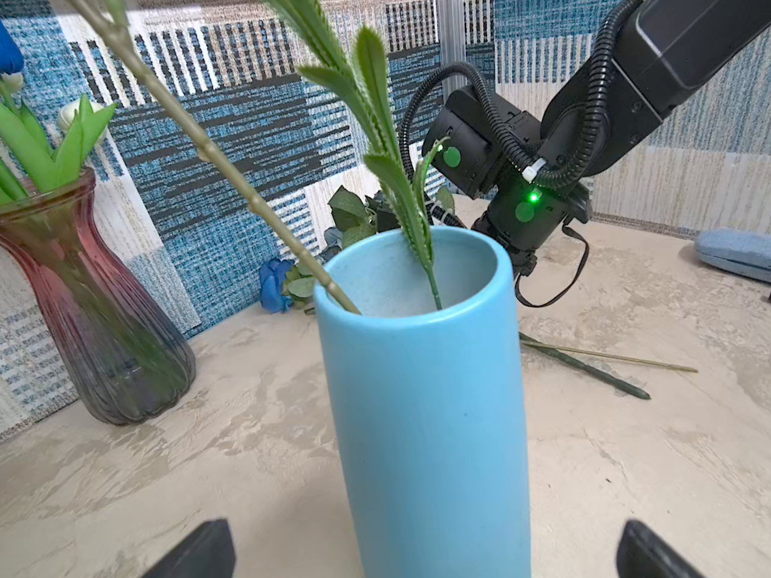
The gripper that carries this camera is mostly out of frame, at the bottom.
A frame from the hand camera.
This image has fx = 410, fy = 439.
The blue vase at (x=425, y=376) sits 0.043 meters from the gripper's fingertips.
